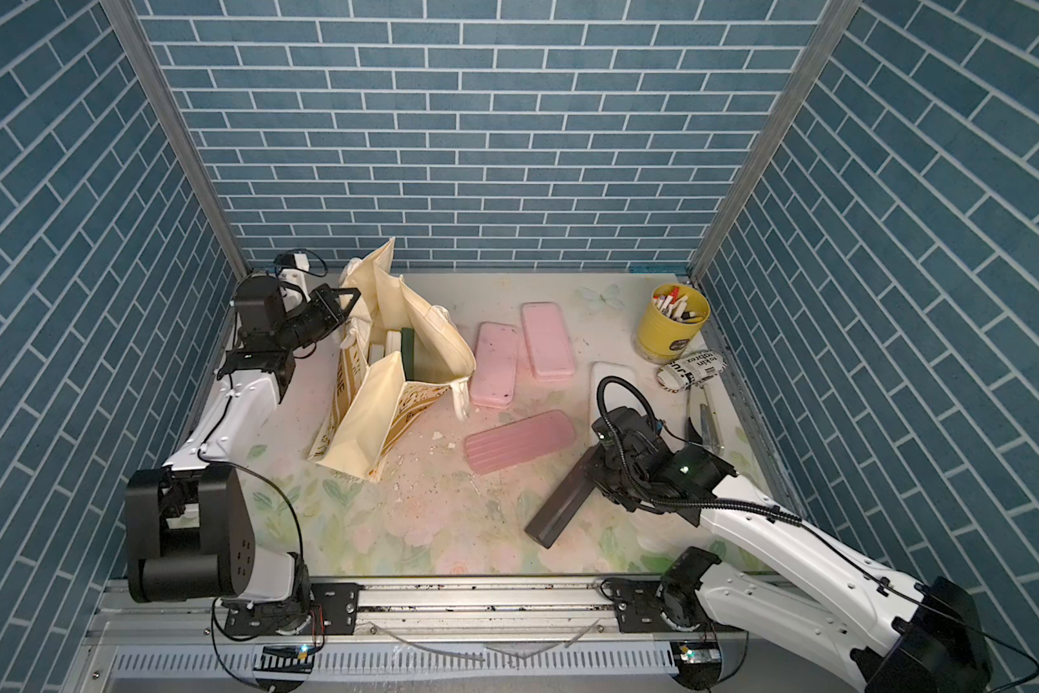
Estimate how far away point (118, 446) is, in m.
0.801
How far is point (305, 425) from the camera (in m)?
0.961
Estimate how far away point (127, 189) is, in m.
0.826
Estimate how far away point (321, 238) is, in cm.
119.2
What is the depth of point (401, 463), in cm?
90.8
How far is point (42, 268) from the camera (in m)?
0.656
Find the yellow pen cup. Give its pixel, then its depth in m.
(674, 314), 1.015 m
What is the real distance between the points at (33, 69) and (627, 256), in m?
1.205
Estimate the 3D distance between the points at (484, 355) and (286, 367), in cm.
49.2
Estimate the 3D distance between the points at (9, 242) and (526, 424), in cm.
85.4
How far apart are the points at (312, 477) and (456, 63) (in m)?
0.812
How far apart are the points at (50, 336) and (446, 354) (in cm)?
57.8
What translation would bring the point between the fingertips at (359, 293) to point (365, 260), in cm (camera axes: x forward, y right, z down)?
0.1, 1.1, -5.8
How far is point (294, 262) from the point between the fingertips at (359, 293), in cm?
12.2
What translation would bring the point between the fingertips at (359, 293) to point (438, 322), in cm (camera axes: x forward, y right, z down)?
-2.7, 14.1, 5.1
